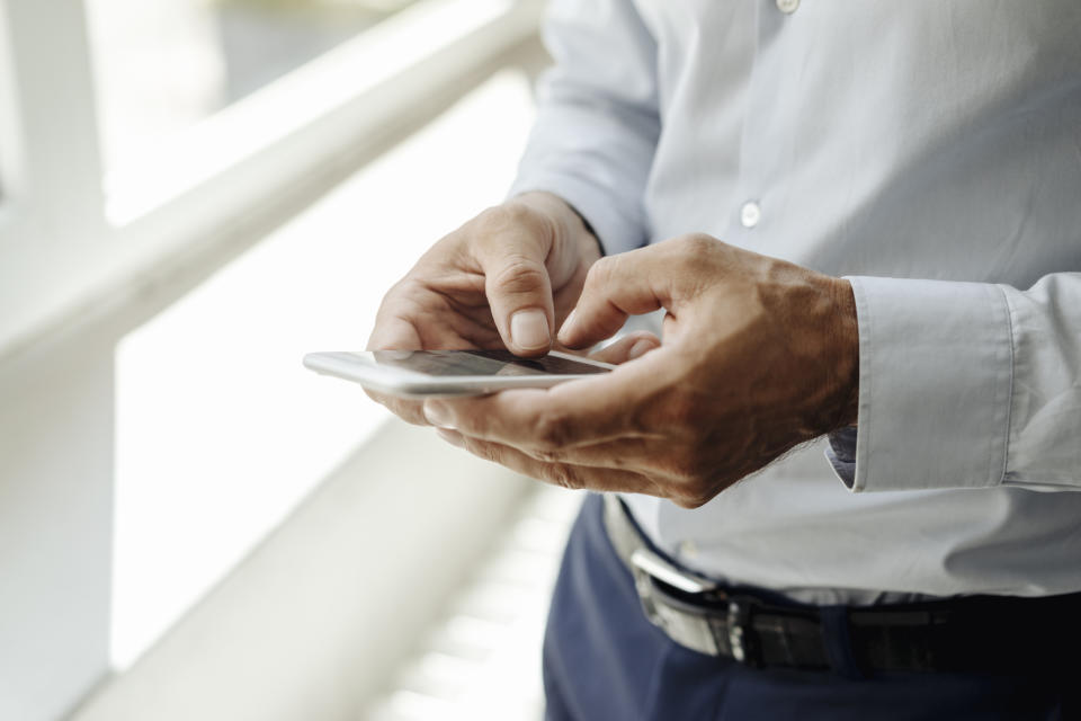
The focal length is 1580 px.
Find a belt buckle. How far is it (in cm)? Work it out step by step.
Location: (671, 572)
Edge pixels: (631, 555), (713, 590)
Size in the image = sqrt((713 - 631)^2 + (590 - 555)^2) = 89 px
Real size ≈ 4.5 cm
Depth = focal length * real size / size in the image = 1580 * 4.5 / 89 = 79.9 cm
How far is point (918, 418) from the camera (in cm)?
64.6
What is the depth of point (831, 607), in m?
0.74
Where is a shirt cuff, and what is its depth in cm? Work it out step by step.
Location: (932, 385)
Edge pixels: (930, 487), (932, 282)
Size in the image = sqrt((932 - 930)^2 + (487 - 282)^2) = 205 px
Real size ≈ 8.3 cm
Depth = focal length * real size / size in the image = 1580 * 8.3 / 205 = 64.0 cm
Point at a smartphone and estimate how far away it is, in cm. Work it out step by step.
Location: (450, 371)
Edge pixels: (304, 364), (615, 366)
Size in the image = sqrt((615 - 304)^2 + (366 - 364)^2) = 311 px
Real size ≈ 12.6 cm
Depth = focal length * real size / size in the image = 1580 * 12.6 / 311 = 64.0 cm
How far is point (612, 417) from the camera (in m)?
0.61
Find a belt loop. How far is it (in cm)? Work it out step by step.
Location: (839, 642)
Edge pixels: (828, 606), (850, 678)
Size in the image = sqrt((850 - 828)^2 + (678 - 606)^2) = 75 px
Real size ≈ 3.5 cm
Depth = focal length * real size / size in the image = 1580 * 3.5 / 75 = 73.7 cm
